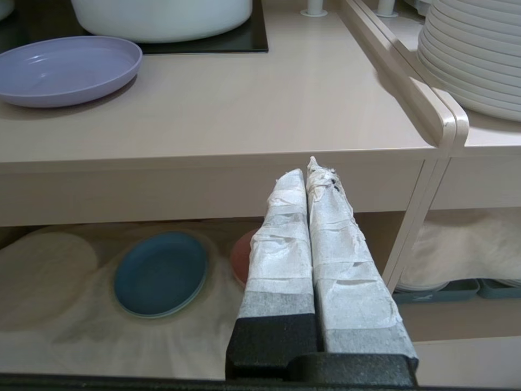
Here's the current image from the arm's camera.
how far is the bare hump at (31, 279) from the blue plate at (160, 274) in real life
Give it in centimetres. ~26.9 centimetres
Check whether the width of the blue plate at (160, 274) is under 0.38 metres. Yes.
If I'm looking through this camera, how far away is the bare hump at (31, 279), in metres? The depth is 0.714 metres.
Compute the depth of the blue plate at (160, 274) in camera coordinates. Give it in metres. 0.716 metres from the camera.
